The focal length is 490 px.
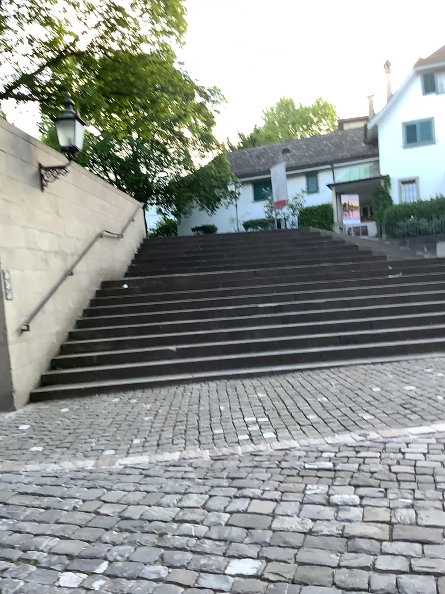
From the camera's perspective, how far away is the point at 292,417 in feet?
14.5

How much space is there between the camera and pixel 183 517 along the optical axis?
275 centimetres

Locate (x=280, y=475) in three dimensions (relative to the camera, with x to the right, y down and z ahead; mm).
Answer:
(382, 1198, 3203)

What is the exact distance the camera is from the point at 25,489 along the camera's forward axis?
3.32m

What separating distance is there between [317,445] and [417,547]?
1.46m

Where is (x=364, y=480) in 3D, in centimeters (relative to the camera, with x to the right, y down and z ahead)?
(87, 116, 302)

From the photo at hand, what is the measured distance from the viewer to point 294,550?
91.9 inches

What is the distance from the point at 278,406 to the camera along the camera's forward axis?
4.78 m

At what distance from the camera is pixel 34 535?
2678 mm

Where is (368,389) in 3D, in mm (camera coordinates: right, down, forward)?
(1480, 998, 4977)

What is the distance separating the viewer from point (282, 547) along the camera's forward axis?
7.75 feet

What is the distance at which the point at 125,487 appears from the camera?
3.24 meters

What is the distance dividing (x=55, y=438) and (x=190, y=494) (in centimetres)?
184

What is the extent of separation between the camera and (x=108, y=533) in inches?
104
